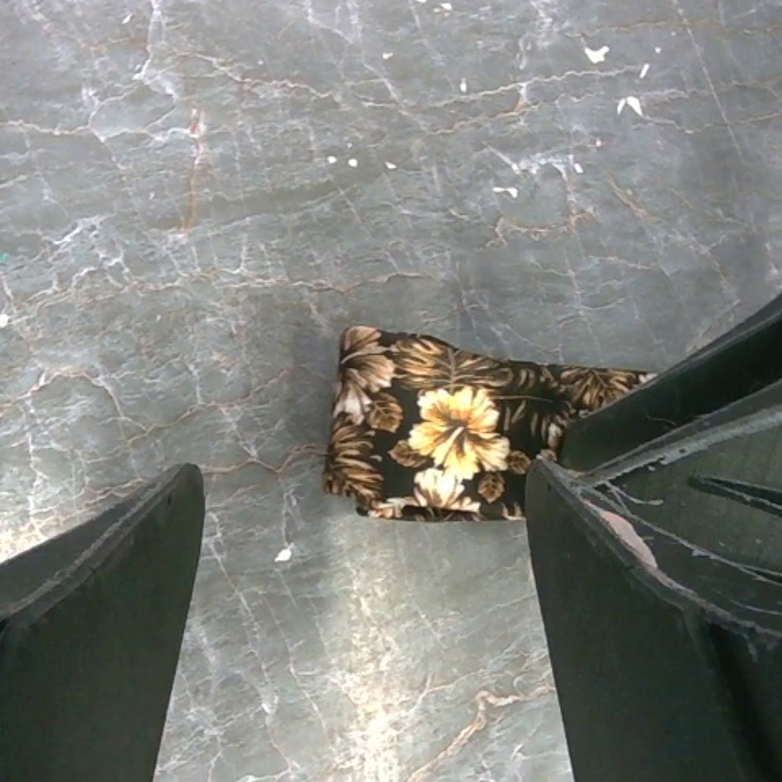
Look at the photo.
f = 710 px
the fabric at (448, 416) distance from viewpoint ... 19.3 centimeters.
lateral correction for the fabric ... Right.
